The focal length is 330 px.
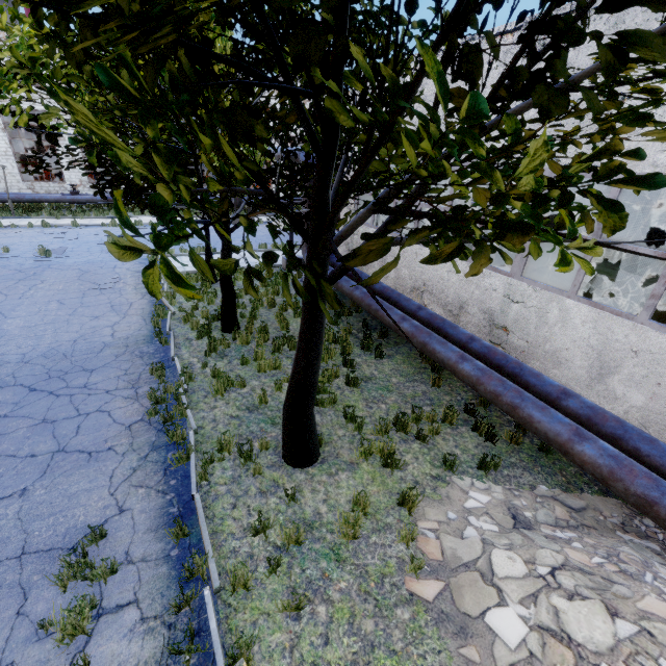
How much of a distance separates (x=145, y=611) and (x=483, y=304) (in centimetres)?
927

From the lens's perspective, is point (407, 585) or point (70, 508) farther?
point (70, 508)

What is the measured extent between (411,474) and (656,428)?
467 cm

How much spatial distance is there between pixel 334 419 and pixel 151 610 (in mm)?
4211

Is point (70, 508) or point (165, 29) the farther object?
point (70, 508)

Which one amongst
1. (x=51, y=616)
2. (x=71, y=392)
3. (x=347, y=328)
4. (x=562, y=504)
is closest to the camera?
(x=51, y=616)

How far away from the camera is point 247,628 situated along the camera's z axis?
13.2 ft

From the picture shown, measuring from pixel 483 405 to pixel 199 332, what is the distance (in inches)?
315

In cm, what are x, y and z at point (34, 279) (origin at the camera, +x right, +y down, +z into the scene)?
(-1200, -216, 1340)

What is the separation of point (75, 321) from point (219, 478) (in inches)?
326

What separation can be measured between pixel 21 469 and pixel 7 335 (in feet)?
19.4

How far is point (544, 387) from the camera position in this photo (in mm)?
6836

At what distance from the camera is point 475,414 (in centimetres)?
761

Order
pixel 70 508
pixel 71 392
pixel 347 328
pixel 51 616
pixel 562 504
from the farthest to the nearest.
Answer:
pixel 347 328 → pixel 71 392 → pixel 562 504 → pixel 70 508 → pixel 51 616

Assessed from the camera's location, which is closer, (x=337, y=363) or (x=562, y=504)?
(x=562, y=504)

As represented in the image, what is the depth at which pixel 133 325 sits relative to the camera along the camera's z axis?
1054 centimetres

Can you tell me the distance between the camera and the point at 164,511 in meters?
5.23

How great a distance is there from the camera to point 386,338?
35.6ft

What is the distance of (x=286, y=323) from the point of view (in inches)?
435

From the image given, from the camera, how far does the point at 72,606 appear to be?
409cm

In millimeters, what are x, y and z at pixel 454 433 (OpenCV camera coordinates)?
(2614, 2165, 7180)

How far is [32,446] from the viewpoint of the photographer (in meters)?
6.15

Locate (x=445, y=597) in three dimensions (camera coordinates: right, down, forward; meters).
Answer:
(1.50, 3.51, 4.41)
